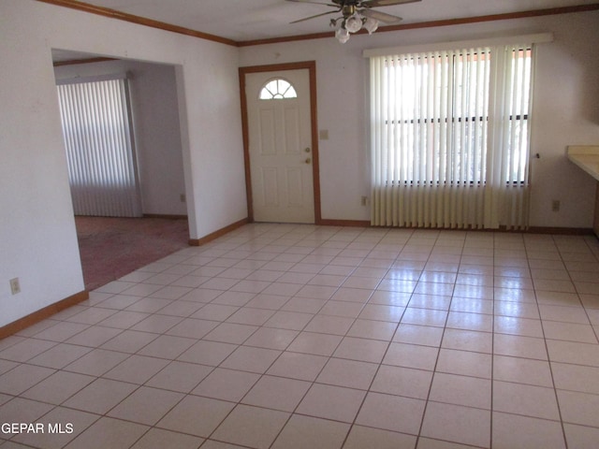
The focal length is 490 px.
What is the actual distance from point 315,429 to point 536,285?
260 centimetres

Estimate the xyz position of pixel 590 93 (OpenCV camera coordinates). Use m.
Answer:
(3.10, -1.40, 5.23)

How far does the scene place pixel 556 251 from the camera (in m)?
4.96

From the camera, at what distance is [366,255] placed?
16.9 ft

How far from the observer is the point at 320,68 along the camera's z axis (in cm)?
621

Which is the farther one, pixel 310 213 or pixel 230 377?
pixel 310 213

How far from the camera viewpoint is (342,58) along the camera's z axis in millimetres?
6094

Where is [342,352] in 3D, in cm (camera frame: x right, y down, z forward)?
(26, 79, 304)

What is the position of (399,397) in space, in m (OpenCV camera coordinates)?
(0.51, 0.89, 2.53)

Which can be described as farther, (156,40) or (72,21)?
(156,40)

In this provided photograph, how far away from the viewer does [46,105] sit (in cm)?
377

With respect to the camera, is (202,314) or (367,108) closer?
(202,314)

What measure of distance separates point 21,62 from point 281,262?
2827mm

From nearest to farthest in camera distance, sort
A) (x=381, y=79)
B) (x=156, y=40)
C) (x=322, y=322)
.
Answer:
(x=322, y=322) < (x=156, y=40) < (x=381, y=79)

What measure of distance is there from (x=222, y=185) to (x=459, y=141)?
295cm

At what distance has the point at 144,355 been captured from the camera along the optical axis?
311cm

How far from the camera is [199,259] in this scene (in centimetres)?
529

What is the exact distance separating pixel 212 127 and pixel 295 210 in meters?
1.60

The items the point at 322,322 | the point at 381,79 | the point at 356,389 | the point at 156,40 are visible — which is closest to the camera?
the point at 356,389

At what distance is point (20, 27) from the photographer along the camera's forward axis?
3.52 m

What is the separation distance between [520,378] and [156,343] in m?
2.23

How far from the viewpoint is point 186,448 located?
7.22 feet

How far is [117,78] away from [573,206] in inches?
252
